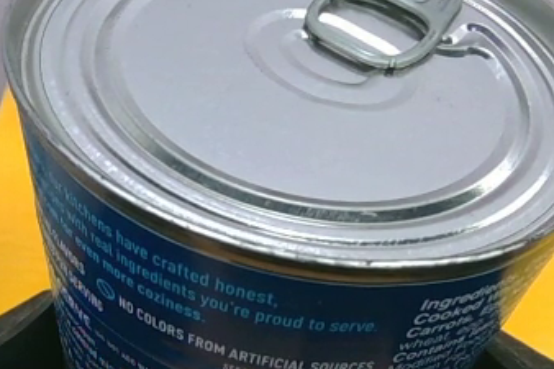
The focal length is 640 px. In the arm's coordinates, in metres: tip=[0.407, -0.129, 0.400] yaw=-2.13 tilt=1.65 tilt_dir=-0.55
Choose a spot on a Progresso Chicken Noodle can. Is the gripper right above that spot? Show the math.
Progresso Chicken Noodle can: pixel (315, 138)
Spot straight below the gripper: (259, 315)
Gap right in the picture ≈ -0.002 m
Gap up in the picture ≈ -0.029 m (measured in the arm's xy plane; from this camera angle, the point appears above the landing spot)
Picture right, in the arm's axes = (cos(yaw), sin(yaw)) = (cos(-2.13), sin(-2.13)) = (-0.531, -0.848)
Picture up, in the arm's axes = (-sin(yaw), cos(yaw)) = (0.848, -0.531)
Move = gap right × picture right + gap up × picture up = -0.002 × (-0.531, -0.848) + (-0.029) × (0.848, -0.531) = (-0.024, 0.017) m
Target = tip + move = (0.407, -0.129) + (-0.024, 0.017) = (0.383, -0.112) m
Distance to move = √((-0.024)² + 0.017²) = 0.029 m
Lined up (within 0.02 m)? 0.029 ≥ 0.02, so no
